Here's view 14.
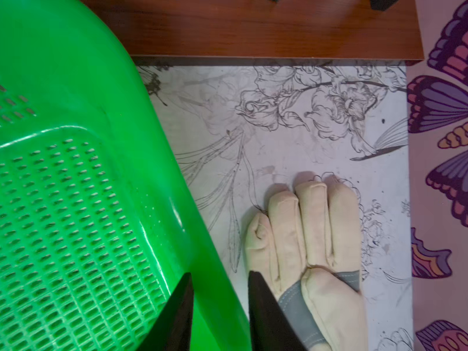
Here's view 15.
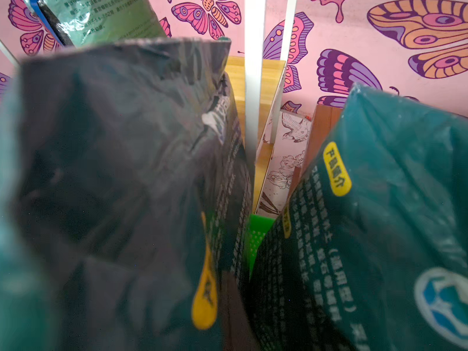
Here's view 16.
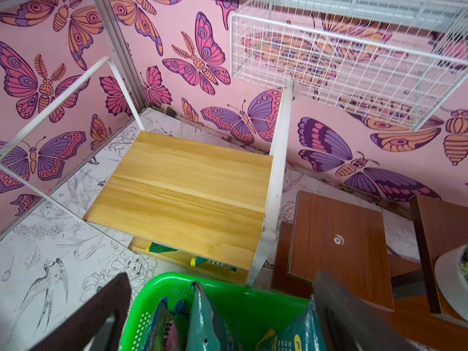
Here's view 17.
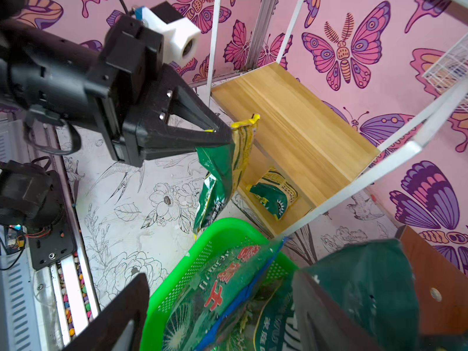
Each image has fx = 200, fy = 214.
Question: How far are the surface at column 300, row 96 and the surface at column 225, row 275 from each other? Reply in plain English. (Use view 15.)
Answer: Approximately 56.7 cm.

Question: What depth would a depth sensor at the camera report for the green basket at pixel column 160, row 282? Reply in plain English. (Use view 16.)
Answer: Estimated at 36.6 cm.

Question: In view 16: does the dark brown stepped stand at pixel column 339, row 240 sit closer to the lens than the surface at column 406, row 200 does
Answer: Yes.

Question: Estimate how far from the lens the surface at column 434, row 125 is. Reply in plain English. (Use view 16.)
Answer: About 41.7 cm from the camera.

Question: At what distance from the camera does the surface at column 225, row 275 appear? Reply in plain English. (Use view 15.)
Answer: Somewhere near 8.7 cm.

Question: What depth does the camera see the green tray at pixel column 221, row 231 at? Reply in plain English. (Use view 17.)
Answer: The depth is 37.8 cm.

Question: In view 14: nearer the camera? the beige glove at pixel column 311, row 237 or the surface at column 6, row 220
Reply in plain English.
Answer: The surface at column 6, row 220 is closer.

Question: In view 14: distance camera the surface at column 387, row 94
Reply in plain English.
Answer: That's 28.8 cm.

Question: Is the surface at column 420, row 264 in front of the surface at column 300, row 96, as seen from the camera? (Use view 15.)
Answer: Yes.

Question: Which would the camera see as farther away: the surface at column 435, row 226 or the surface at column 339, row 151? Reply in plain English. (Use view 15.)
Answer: The surface at column 339, row 151 is the farther one.

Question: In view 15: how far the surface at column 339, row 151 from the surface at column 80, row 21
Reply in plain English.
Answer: Approximately 29.7 cm.

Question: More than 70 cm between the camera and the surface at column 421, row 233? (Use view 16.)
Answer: No.

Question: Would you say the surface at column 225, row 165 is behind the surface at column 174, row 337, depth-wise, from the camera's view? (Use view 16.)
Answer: Yes.

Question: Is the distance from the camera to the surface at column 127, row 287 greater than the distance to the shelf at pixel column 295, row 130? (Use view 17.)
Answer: No.

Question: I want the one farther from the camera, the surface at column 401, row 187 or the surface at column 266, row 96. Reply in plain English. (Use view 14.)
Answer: The surface at column 401, row 187 is the more distant one.

